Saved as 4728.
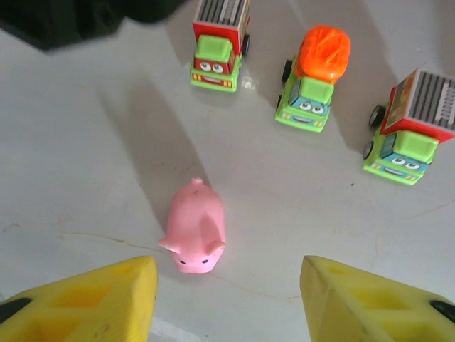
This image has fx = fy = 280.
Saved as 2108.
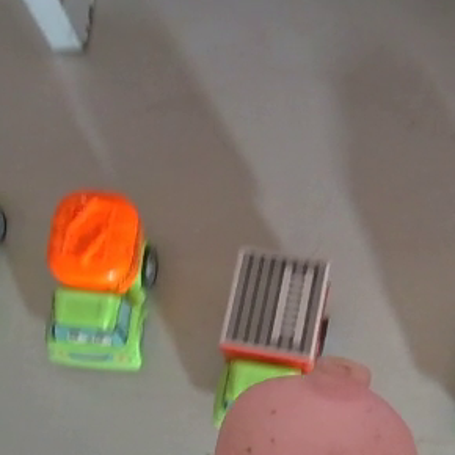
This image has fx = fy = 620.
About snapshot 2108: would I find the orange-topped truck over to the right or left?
left
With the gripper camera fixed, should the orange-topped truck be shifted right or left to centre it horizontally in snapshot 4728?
left
